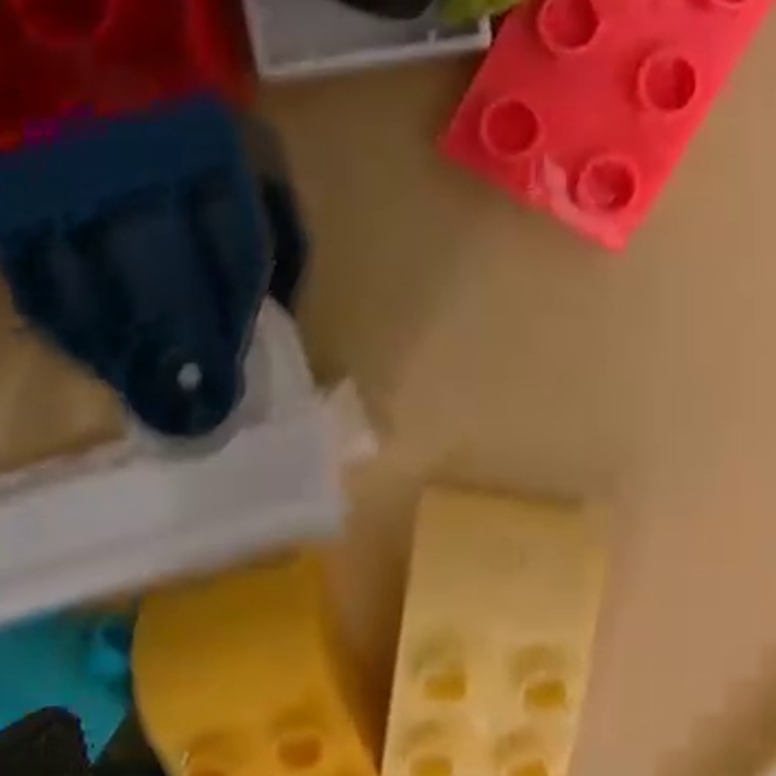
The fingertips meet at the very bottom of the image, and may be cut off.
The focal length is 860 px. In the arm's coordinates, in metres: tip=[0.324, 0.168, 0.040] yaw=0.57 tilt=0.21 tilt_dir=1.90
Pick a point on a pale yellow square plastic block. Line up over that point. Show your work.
Pale yellow square plastic block: pixel (506, 586)
Spot straight below the gripper: (486, 581)
Offset right in the image: about 0.003 m
Offset up in the image: about -0.001 m
Image right, in the arm's axes = (cos(yaw), sin(yaw)) = (cos(0.57), sin(0.57)) = (0.842, 0.540)
Image up, in the arm's axes = (-sin(yaw), cos(yaw)) = (-0.540, 0.842)
Move = offset right * image right + offset up * image up = 0.003 * (0.842, 0.540) + (-0.001) * (-0.540, 0.842) = (0.003, 0.001) m
New position = tip + move = (0.324, 0.168) + (0.003, 0.001) = (0.327, 0.169) m
Distance to move = sqrt(0.003^2 + 0.001^2) = 0.003 m
Lined up already (within 0.02 m)? 0.003 < 0.02, so yes
